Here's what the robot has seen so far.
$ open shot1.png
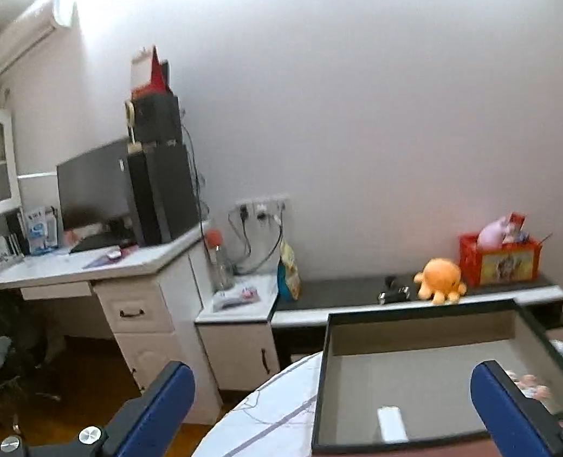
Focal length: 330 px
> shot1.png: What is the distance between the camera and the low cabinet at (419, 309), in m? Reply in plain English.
0.42 metres or so.
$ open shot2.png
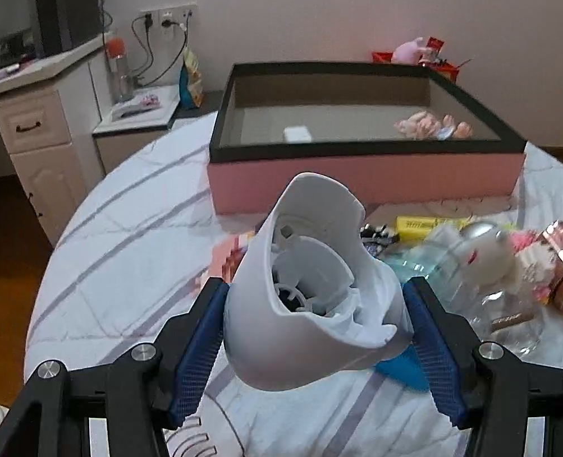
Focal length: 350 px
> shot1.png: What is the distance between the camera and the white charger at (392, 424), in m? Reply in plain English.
Looks like 0.25 metres.
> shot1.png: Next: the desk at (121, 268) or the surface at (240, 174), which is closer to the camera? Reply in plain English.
the desk at (121, 268)
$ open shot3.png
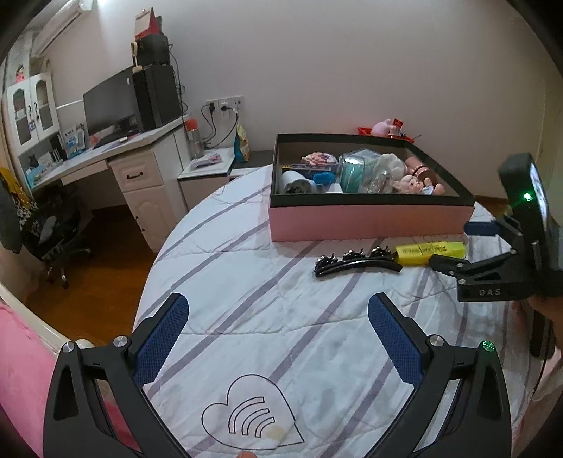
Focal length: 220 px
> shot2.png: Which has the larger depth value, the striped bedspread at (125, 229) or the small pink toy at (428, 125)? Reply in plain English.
I think the small pink toy.
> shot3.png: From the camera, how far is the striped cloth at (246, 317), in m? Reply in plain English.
That's 0.17 metres.
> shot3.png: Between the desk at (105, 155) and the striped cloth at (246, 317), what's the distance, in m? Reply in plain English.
Best guess: 1.14 metres.
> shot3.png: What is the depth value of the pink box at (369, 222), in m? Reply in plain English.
Maybe 0.22 metres.
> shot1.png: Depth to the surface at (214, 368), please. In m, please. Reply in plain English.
The surface at (214, 368) sits about 1.26 metres away.
